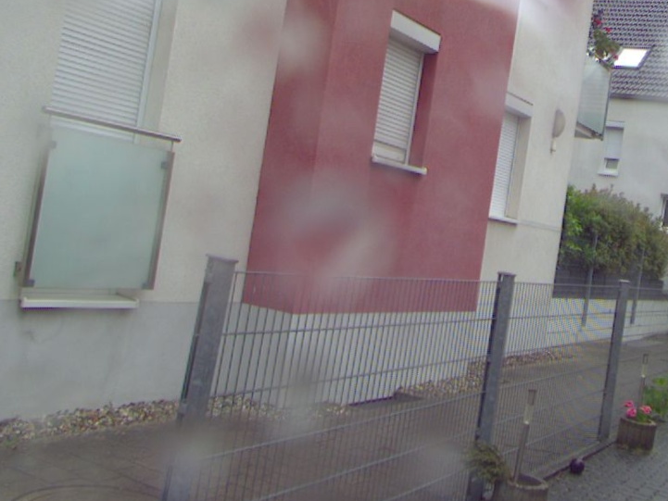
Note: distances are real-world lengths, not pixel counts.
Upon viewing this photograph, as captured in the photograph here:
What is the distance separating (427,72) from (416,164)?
0.85 m

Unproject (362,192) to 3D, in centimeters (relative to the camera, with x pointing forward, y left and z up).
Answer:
(779, -25, 48)

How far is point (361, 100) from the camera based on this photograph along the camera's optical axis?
7603mm

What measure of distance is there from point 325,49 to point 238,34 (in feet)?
2.21

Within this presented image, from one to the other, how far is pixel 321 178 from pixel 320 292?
0.90 metres

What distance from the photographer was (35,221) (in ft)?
18.9

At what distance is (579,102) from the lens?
1305 cm

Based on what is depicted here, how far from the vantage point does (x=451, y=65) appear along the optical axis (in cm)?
878

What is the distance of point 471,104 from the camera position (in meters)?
9.17

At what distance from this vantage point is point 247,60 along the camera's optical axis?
23.6ft

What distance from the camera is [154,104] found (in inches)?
260

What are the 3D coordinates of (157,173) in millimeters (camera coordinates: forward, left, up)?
(6590, 1207, 520)

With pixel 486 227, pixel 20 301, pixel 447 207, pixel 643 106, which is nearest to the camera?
pixel 20 301

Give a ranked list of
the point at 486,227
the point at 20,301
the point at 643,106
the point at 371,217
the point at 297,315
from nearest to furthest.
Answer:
the point at 20,301 → the point at 297,315 → the point at 371,217 → the point at 486,227 → the point at 643,106

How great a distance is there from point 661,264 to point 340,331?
1255 centimetres

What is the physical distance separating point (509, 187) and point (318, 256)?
5.10m

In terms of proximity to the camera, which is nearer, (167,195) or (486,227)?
(167,195)

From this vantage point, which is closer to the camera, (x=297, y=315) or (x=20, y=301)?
(x=20, y=301)

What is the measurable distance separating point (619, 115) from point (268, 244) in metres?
20.3

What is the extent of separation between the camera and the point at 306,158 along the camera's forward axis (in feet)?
23.8

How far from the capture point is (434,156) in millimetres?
8731

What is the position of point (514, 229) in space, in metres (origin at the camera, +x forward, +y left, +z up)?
(11.76, -2.36, 0.26)

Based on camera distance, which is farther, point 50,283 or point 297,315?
point 297,315
